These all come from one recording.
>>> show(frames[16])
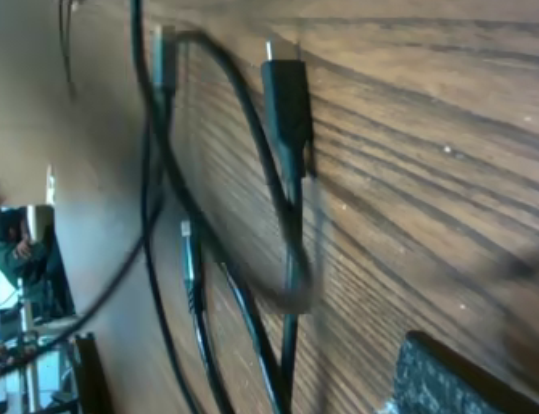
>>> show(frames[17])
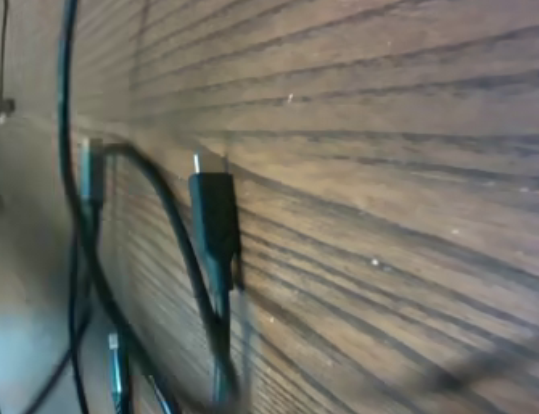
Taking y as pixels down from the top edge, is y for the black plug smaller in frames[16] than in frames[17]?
Yes
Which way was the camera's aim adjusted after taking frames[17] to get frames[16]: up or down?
Down
